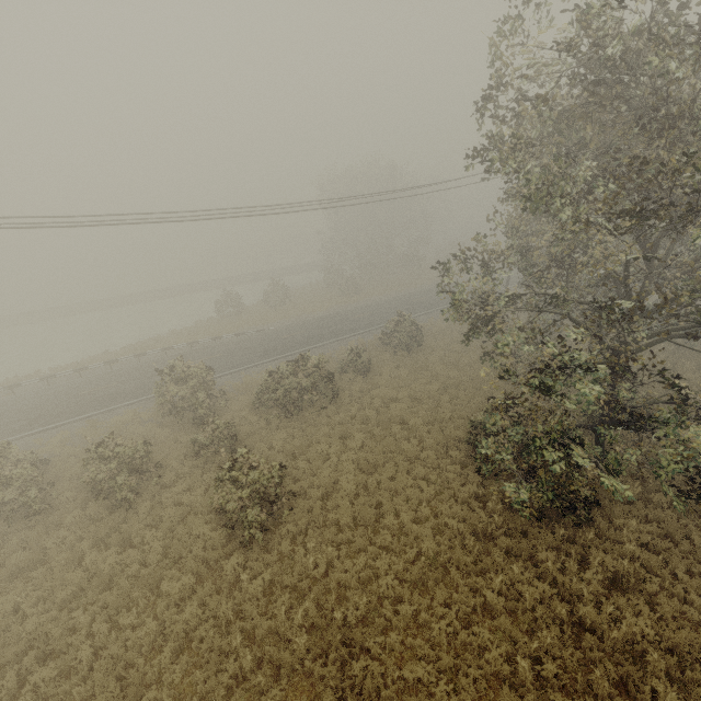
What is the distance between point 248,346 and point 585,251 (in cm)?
2426

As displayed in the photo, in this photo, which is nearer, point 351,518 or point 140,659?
point 140,659

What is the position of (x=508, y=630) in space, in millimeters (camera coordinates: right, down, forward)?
(4110, 7267, 9102)

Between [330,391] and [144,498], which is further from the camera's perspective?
[330,391]

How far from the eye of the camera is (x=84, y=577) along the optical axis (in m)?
11.4

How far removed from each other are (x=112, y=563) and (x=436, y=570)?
10526 mm

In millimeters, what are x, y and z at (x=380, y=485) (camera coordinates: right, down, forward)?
(1198, 5382, 13945)

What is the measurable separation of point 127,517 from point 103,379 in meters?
15.8

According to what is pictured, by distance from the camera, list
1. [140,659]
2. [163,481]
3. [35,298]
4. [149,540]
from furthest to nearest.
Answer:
[35,298] → [163,481] → [149,540] → [140,659]

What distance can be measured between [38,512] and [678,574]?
72.2ft

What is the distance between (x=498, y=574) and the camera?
9.90 meters

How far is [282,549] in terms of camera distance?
1170cm

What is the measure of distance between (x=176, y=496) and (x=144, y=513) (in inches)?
54.5

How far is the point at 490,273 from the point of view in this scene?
13.0 metres

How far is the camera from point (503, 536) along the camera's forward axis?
1130 cm

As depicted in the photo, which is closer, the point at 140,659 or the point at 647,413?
the point at 140,659

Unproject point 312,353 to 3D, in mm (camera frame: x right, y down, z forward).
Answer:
(-2965, 215, 27500)

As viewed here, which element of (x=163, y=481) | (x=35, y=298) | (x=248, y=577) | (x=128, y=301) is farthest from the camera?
(x=35, y=298)

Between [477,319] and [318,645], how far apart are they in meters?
12.1

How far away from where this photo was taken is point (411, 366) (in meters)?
22.7

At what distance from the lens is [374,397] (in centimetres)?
2055
